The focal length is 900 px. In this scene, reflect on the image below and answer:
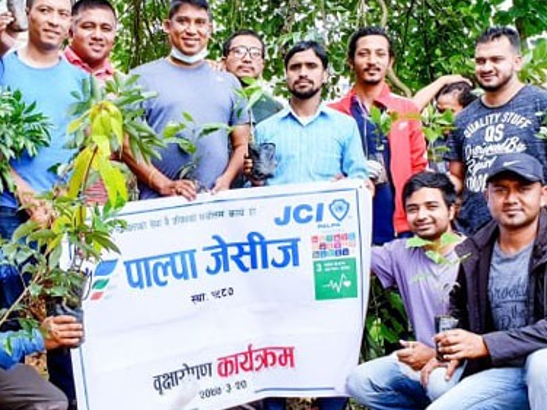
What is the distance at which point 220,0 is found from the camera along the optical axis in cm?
837

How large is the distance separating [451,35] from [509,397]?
464cm

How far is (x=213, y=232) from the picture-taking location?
14.3 ft

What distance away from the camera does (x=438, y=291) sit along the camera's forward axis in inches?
170

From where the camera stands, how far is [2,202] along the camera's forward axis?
4.06m

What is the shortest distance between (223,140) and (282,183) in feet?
1.21

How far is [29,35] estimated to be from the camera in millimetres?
4373

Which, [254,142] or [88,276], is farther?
[254,142]

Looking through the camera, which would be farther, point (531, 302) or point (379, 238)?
point (379, 238)

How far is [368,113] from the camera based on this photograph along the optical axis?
16.1ft

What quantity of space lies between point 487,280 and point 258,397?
1.24 metres

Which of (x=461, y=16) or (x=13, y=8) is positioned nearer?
(x=13, y=8)

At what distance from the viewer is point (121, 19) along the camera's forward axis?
26.9ft

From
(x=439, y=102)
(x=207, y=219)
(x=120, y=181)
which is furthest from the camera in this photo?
(x=439, y=102)

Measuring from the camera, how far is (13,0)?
4.45m

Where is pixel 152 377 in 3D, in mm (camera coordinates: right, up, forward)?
(-554, -789, 4089)

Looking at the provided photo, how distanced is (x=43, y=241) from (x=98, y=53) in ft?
5.53

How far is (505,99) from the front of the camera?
463 centimetres

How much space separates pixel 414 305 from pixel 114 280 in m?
1.43

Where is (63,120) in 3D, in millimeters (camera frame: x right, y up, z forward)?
(-995, 403, 4226)

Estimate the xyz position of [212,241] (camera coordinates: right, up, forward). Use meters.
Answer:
(-0.30, -0.18, 4.36)

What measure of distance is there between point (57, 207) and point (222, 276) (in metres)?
1.35

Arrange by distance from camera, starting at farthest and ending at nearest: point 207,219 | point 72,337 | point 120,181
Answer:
1. point 207,219
2. point 72,337
3. point 120,181
